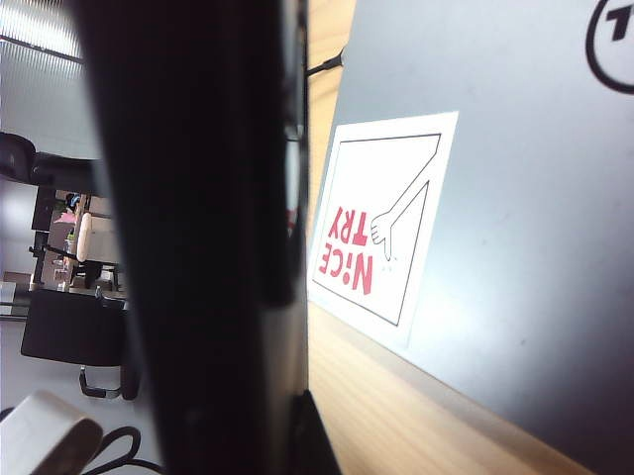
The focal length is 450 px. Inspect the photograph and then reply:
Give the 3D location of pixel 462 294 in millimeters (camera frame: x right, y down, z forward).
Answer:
(48, 20, 154)

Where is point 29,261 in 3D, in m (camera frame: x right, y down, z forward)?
(-2.818, 0.248, 4.346)

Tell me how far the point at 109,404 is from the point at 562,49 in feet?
9.518

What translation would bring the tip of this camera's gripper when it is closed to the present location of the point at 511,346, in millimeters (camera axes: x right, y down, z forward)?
(65, -4, 39)

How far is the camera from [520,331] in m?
0.133

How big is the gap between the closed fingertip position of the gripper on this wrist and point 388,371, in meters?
0.125

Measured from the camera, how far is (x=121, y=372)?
261.8 centimetres

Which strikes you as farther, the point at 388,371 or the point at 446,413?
the point at 388,371

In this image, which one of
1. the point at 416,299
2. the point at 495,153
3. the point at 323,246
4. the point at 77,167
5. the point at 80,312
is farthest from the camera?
the point at 80,312

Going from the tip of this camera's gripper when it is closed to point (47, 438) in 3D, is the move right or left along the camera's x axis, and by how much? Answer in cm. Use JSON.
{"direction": "left", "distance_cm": 7.5}

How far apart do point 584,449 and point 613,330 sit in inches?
1.23

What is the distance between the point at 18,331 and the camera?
10.466ft

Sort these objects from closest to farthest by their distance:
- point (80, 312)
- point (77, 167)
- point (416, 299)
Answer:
point (416, 299)
point (77, 167)
point (80, 312)

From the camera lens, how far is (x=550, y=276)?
127 millimetres

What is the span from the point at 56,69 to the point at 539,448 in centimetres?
493.6

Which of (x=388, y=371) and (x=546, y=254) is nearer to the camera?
(x=546, y=254)

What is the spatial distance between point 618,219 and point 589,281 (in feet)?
0.057

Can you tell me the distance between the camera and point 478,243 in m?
0.151

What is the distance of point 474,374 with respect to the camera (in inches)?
5.73

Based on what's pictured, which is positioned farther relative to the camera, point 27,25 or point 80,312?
point 27,25

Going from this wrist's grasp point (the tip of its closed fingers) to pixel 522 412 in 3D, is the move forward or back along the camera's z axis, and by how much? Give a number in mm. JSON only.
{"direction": "forward", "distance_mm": 34}

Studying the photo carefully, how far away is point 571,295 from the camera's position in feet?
0.398

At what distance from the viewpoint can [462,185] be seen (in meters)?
0.160

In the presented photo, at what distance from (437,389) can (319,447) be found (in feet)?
0.380

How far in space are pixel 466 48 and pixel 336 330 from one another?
6.21 inches

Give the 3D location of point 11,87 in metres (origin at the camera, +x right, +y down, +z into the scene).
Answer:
(-2.768, -1.321, 4.004)

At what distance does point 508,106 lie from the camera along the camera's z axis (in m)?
0.148
